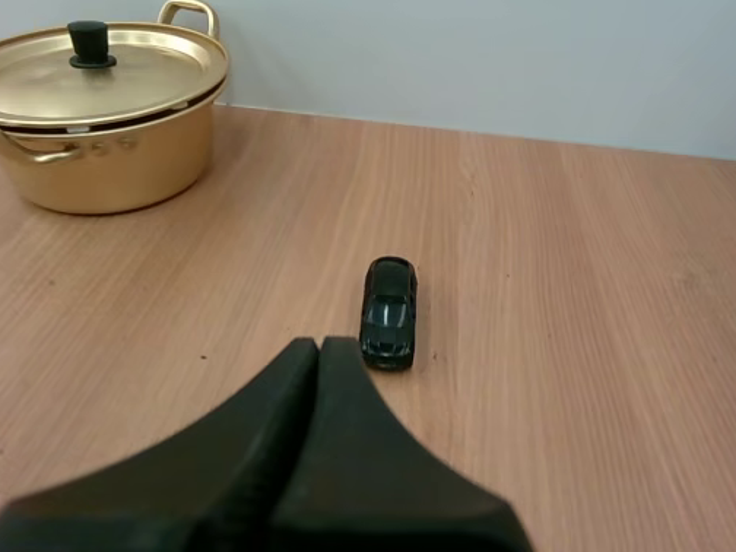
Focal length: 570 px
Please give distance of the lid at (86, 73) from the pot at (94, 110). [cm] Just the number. 5.0
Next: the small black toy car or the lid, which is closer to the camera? small black toy car
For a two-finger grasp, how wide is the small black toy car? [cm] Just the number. 2.6
